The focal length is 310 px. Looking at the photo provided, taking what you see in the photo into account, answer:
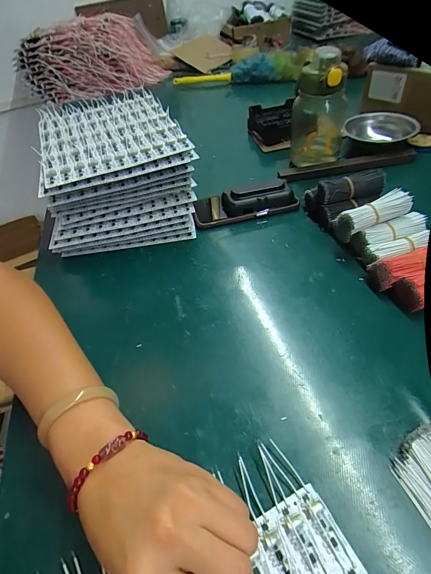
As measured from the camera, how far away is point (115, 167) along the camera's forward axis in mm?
411

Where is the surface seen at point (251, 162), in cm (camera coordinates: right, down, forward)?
(12.6, -44.0, 111.5)

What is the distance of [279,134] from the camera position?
65.7 cm

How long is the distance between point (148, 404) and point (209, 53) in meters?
1.13

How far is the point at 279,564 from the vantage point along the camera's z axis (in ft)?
0.69

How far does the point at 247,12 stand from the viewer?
3.526 feet

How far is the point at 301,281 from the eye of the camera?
39.0 centimetres

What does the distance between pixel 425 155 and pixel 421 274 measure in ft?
1.09

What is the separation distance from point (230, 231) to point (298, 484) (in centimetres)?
33.7

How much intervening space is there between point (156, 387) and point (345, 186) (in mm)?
356

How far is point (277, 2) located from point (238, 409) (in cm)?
126.6

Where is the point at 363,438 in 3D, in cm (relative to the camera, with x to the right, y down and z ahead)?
(12.2, 12.6, 26.1)

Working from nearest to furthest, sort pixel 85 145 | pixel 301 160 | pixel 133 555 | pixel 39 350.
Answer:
pixel 133 555 → pixel 39 350 → pixel 85 145 → pixel 301 160

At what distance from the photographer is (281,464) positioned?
25.0 cm

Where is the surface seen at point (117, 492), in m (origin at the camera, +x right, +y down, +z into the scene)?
(-0.059, 0.123, 0.188)

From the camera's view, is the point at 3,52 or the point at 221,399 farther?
the point at 3,52

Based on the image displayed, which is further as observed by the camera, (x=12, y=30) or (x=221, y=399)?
(x=12, y=30)

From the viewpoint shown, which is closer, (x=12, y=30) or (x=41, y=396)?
(x=41, y=396)

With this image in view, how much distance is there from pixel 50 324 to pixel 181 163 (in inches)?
10.46

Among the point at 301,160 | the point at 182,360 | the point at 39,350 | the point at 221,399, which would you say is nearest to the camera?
the point at 39,350

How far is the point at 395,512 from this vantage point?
0.23 meters

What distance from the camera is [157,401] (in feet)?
0.98

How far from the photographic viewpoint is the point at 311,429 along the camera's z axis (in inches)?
10.59
